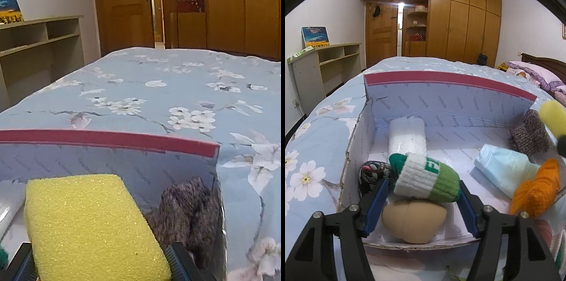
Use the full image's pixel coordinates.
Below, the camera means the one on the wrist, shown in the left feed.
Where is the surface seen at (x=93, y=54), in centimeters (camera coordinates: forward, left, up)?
(326.7, 59.4, 117.0)

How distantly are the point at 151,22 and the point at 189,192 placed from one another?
10.218 ft

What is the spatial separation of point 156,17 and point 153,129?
3.155m

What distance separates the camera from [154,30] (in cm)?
301.9

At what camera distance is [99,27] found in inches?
129.71

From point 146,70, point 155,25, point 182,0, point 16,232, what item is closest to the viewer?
point 16,232

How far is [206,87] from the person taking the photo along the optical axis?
2.088 feet

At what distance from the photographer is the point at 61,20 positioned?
180.0cm

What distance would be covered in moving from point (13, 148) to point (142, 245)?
198 mm

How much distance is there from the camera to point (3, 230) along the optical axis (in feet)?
0.716

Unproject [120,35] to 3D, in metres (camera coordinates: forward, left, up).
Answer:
(3.202, 0.215, 1.406)

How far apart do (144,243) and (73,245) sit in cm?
3.1

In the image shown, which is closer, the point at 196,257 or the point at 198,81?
the point at 196,257

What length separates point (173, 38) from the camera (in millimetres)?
2959

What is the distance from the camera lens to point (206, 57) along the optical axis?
3.565 feet

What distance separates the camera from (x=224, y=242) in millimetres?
157

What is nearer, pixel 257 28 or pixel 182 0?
pixel 257 28

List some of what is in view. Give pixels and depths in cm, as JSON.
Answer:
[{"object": "yellow sponge", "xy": [93, 241], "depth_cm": 10.1}]
